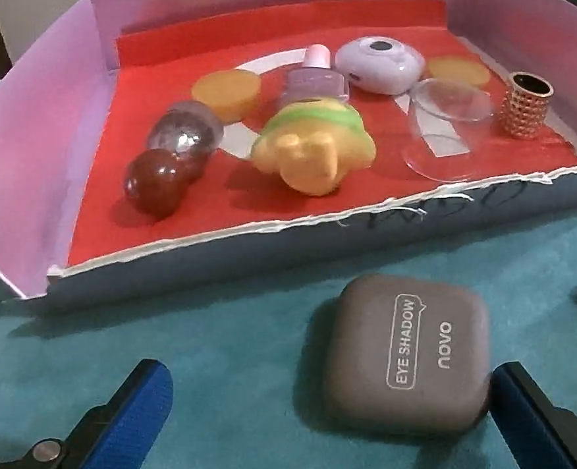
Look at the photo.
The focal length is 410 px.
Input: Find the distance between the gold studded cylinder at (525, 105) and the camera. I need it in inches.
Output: ~6.9 inches
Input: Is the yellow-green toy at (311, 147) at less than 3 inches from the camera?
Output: No
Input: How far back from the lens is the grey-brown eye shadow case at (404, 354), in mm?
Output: ~103 millimetres
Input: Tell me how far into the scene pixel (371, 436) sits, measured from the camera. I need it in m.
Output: ~0.105 metres
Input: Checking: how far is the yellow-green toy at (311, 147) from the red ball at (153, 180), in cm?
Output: ~6.1 centimetres
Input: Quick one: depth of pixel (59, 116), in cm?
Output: ~18.6 centimetres
